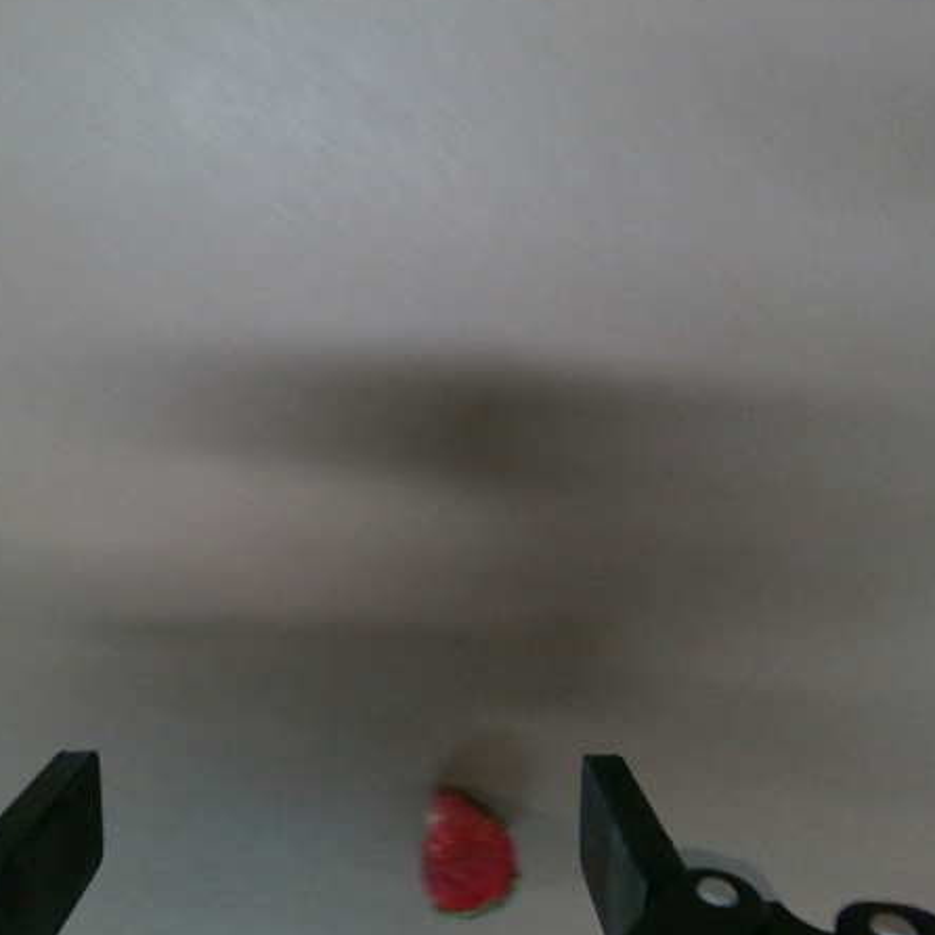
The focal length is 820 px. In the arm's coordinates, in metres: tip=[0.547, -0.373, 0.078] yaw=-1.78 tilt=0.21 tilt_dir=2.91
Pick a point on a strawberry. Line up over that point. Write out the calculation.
Strawberry: at (468, 864)
Going straight down, the gripper lands at: (361, 586)
Error right in the image ≈ 0.031 m
Error up in the image ≈ -0.083 m
Image right, in the arm's axes = (cos(yaw), sin(yaw)) = (cos(-1.78), sin(-1.78)) = (-0.208, -0.978)
Image up, in the arm's axes = (-sin(yaw), cos(yaw)) = (0.978, -0.208)
Move = error right × image right + error up × image up = 0.031 × (-0.208, -0.978) + (-0.083) × (0.978, -0.208) = (-0.088, -0.013) m
Goal = tip + move = (0.547, -0.373) + (-0.088, -0.013) = (0.459, -0.386) m
Length of the move = √((-0.088)² + (-0.013)²) = 0.089 m
Lined up before moving (within 0.02 m)? 0.089 ≥ 0.02, so no
